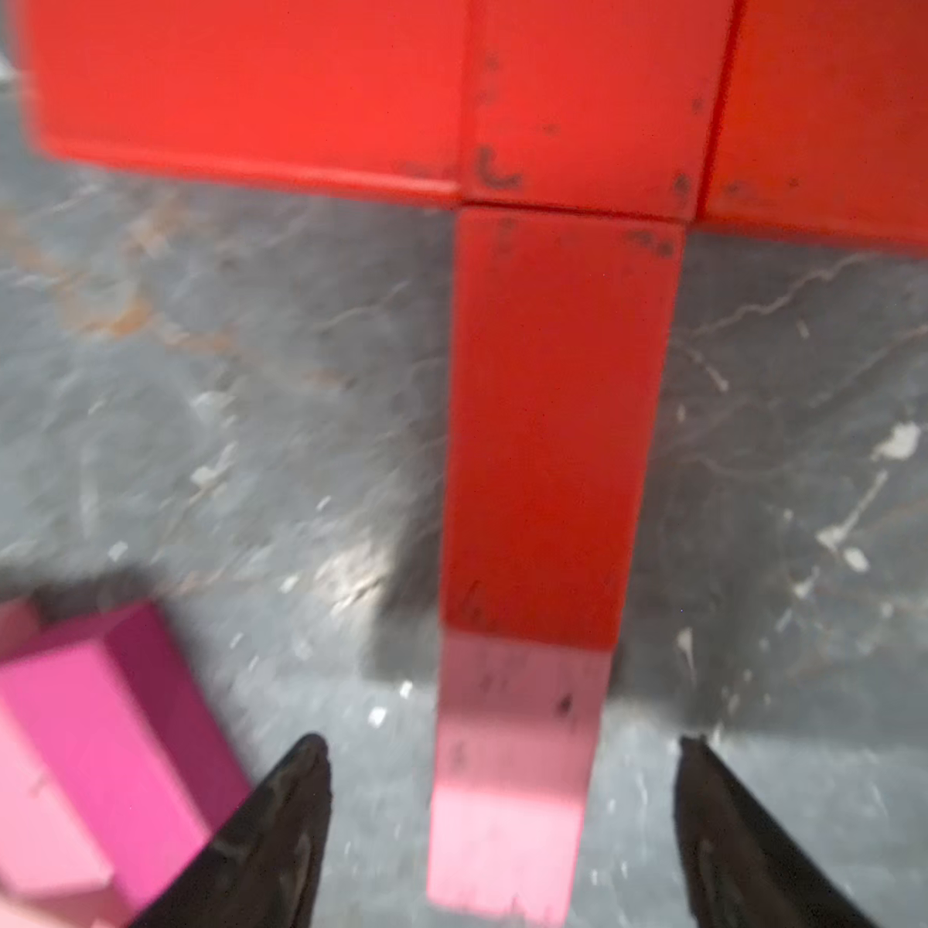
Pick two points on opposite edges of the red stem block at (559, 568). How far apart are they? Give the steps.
Actual size ≈ 3.0 cm
Opposite edges: (442, 552), (628, 578)
Size in pixels = √((628 − 442)² + (578 − 552)²) = 188 px
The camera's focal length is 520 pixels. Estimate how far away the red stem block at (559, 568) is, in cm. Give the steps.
Depth = focal length × actual size ÷ size in pixels = 520 × 3.0 ÷ 188 = 8.3 cm
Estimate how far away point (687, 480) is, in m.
0.092
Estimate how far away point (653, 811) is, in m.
0.114
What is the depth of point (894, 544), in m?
0.092
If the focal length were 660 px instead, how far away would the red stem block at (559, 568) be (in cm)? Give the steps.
Depth = focal length × actual size ÷ size in pixels = 660 × 3.0 ÷ 188 = 10.5 cm
